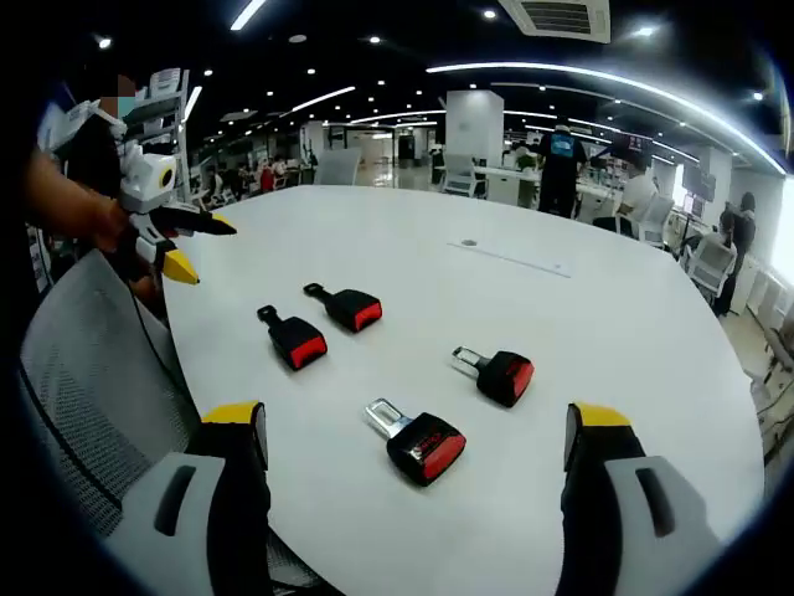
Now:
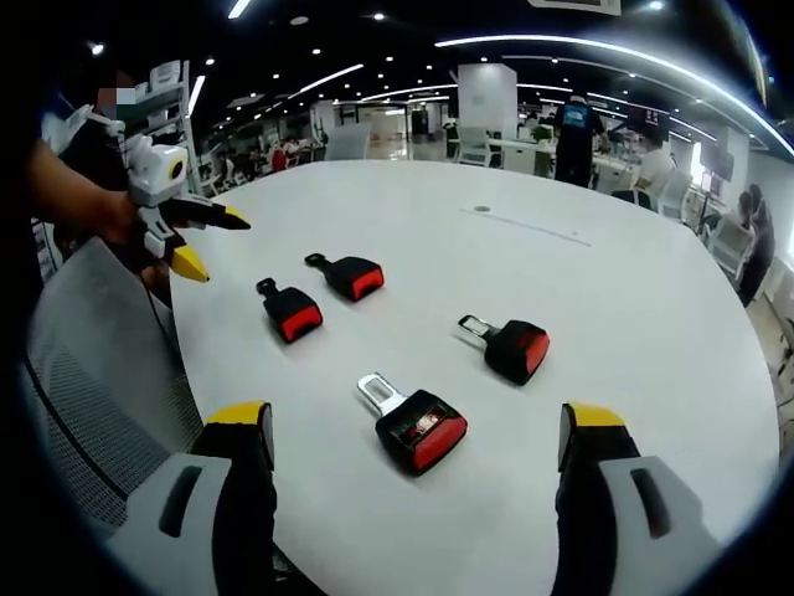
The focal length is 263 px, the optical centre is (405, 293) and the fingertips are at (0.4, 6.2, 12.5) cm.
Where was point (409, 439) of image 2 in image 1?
[418, 454]
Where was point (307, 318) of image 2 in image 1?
[313, 347]
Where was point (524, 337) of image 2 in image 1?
[511, 366]
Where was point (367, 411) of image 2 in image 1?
[376, 433]
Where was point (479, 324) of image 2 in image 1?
[471, 355]
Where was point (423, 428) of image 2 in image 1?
[430, 444]
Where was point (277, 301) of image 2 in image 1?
[281, 329]
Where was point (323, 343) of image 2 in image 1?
[328, 371]
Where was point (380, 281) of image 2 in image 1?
[379, 314]
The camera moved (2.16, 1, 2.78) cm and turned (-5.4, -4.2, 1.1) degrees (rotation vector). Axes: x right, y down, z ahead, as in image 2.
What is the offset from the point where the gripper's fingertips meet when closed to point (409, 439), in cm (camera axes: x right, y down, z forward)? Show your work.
Match in image 1: (418, 454)
Lens distortion: too large to triangulate
Depth by eye: about 14.6 cm
Right of the camera: about 0.2 cm
Down from the camera: about 9.2 cm
Offset = (right, down, depth) - fingertips = (0.2, 9.2, 14.6) - (0.4, 6.2, 12.5) = (-0.2, 3.0, 2.1) cm
Between the fingers? no
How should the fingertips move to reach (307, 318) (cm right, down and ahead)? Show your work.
Match in image 1: (313, 347)
Lens distortion: small
Corrected for the turn = (313, 347) rotated by (5.4, 4.2, -1.1) degrees = (336, 322)
Parallax in x = 336 - 307 = 29 px
Pixels from centre = 336 - 405 = -69 px
Depth = (focal length * move right - pixels from centre * move ahead) / parallax = (263 * 2.16 - (-69) * 2.78) / 29 = (568.08 - (-191.82)) / 29 = 759.9 / 29 = 26.2 cm
Right of the camera: about -10.4 cm
Down from the camera: about 2.7 cm
Offset = (right, down, depth) - fingertips = (-10.4, 2.7, 26.2) - (0.4, 6.2, 12.5) = (-10.8, -3.5, 13.7) cm
Between the fingers? no
